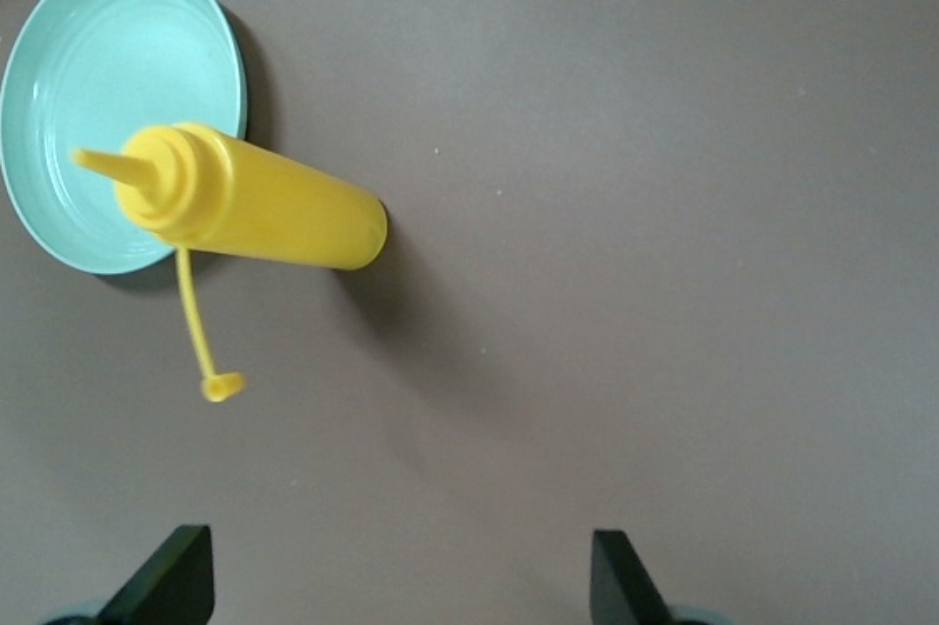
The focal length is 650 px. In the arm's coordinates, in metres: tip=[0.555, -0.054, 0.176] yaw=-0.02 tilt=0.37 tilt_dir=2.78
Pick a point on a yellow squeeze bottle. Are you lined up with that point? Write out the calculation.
Yellow squeeze bottle: at (207, 190)
Where the gripper would land: (544, 426)
Gap right in the image: about -0.092 m
Gap up in the image: about 0.103 m
Image right, in the arm's axes = (cos(yaw), sin(yaw)) = (cos(-0.02), sin(-0.02)) = (1.000, -0.020)
Image up, in the arm's axes = (-sin(yaw), cos(yaw)) = (0.020, 1.000)
Move = gap right * image right + gap up * image up = -0.092 * (1.000, -0.020) + 0.103 * (0.020, 1.000) = (-0.090, 0.105) m
Goal = tip + move = (0.555, -0.054) + (-0.090, 0.105) = (0.465, 0.051) m
Length of the move = sqrt((-0.090)^2 + 0.105^2) = 0.138 m
Lined up (within 0.02 m)? 0.138 >= 0.02, so no
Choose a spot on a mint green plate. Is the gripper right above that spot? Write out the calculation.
Mint green plate: at (125, 49)
Where the gripper would land: (544, 426)
Gap right in the image: about -0.273 m
Gap up in the image: about 0.234 m
Image right, in the arm's axes = (cos(yaw), sin(yaw)) = (cos(-0.02), sin(-0.02)) = (1.000, -0.020)
Image up, in the arm's axes = (-sin(yaw), cos(yaw)) = (0.020, 1.000)
Move = gap right * image right + gap up * image up = -0.273 * (1.000, -0.020) + 0.234 * (0.020, 1.000) = (-0.268, 0.239) m
Goal = tip + move = (0.555, -0.054) + (-0.268, 0.239) = (0.287, 0.185) m
Length of the move = sqrt((-0.268)^2 + 0.239^2) = 0.359 m
Lined up (within 0.02 m)? 0.359 >= 0.02, so no
